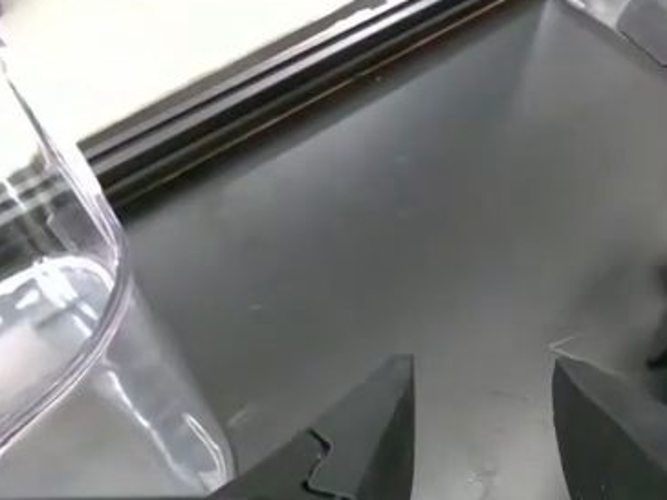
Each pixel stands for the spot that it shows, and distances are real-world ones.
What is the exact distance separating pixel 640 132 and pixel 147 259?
0.23 metres

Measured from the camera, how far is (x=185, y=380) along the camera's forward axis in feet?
0.73

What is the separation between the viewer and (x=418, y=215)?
256mm

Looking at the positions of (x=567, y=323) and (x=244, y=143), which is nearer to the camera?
(x=567, y=323)

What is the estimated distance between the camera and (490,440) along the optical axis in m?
0.19

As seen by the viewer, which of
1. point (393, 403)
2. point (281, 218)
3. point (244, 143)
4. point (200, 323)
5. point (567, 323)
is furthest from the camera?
point (244, 143)

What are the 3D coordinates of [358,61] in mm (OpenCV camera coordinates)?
(14, -100, 323)

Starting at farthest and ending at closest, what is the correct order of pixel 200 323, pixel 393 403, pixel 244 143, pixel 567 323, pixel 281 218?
pixel 244 143 → pixel 281 218 → pixel 200 323 → pixel 567 323 → pixel 393 403

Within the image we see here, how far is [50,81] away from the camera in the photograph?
6.272 ft

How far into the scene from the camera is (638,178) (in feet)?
0.82

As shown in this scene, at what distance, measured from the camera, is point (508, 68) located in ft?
1.03

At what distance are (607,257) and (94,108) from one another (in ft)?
5.85

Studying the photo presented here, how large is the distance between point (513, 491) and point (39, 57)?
216.1cm

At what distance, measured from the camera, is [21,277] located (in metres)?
0.26

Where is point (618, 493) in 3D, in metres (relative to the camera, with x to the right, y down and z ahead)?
(0.037, 0.032, 0.071)

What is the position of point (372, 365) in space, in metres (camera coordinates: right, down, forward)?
(0.015, 0.042, 0.213)

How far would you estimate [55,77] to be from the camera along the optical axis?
1.92 meters

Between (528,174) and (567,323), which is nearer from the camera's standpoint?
(567,323)

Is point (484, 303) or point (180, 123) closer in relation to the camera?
point (484, 303)

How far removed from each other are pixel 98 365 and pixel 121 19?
221.2 cm

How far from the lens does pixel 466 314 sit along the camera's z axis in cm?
22.0

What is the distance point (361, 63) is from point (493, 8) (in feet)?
0.32
